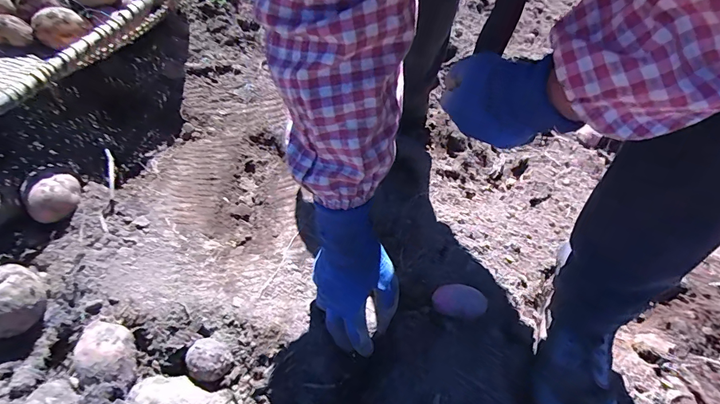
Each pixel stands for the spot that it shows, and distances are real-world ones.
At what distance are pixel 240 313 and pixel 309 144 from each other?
256mm

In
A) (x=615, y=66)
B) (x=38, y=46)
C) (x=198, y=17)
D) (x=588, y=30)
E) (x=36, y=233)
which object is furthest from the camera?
(x=198, y=17)

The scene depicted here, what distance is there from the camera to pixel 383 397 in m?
0.452

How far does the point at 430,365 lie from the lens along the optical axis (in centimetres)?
45.4

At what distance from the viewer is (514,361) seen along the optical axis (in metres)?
0.506

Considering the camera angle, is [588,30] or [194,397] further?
[194,397]

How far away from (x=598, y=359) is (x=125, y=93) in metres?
0.927

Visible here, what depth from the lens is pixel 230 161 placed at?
72.1cm

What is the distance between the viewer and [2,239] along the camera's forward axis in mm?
525

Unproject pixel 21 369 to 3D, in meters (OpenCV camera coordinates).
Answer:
(-0.389, 0.192, 0.431)

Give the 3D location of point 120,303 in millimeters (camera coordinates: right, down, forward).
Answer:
(-283, 119, 446)

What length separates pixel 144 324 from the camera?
44.4 cm

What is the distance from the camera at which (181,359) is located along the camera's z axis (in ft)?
1.510

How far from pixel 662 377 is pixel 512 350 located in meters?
0.241

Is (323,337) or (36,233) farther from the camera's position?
(36,233)

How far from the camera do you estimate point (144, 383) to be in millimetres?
424

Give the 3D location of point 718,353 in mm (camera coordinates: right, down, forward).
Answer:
(531, 225, 593)

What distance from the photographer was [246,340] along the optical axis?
18.16 inches

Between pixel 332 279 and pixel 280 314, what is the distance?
10.4cm

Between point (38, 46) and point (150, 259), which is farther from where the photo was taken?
point (38, 46)

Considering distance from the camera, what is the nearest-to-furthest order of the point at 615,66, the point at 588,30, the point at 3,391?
1. the point at 615,66
2. the point at 588,30
3. the point at 3,391

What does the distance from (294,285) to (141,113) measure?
51.6cm

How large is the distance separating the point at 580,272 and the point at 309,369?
35.9 centimetres
